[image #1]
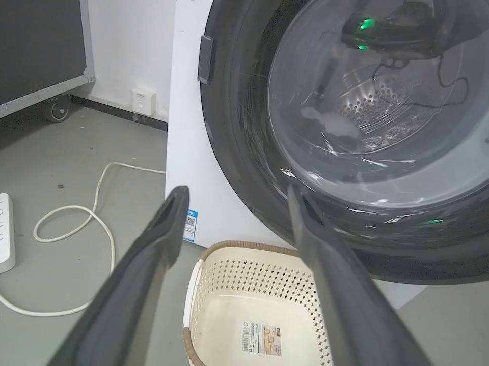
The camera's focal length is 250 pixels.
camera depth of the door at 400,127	39.8 centimetres
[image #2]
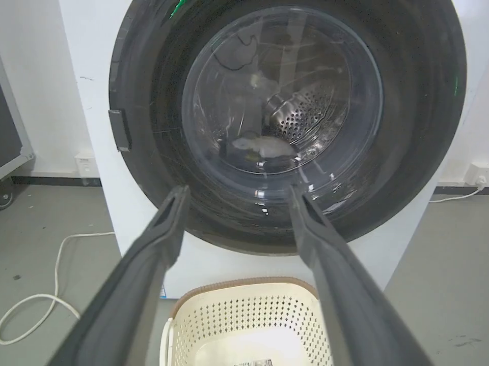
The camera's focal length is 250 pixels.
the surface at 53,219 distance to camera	90.9 centimetres
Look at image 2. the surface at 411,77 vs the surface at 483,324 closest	The surface at 411,77
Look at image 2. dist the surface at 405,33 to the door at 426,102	9.6 centimetres
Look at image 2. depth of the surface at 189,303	49.2 centimetres
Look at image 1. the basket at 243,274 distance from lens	55.3 centimetres
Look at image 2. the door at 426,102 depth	33.4 centimetres
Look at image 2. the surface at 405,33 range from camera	30.0 centimetres
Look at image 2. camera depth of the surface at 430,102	33.2 centimetres
